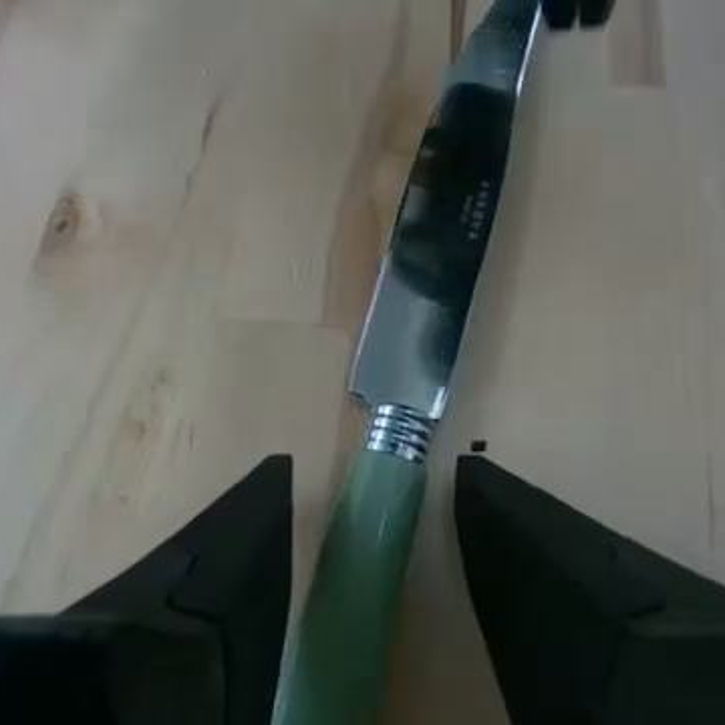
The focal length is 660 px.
Q1. Ignoring left-right and up-down, how far ahead of the fingers along the tool axis is the blade at pixel (413,331) (centimeters)? Digits only.
A1. 1.5

Q2. Could you estimate how far the green handle at pixel (337,655) is from the camera (centimeters)? Digits only.
A2. 10.1

Q3. In the wrist view, how should the gripper be shifted to sit in line with the green handle at pixel (337,655) (centimeters)? Digits only. Positive means left and up.
A3. +0.7, -2.1

Q4. Give the vertical distance between the gripper's pointing direction and the blade at pixel (413,331) in the hand-mounted camera view. Measure in centimeters. Digits only. Positive means up.
A4. +2.2

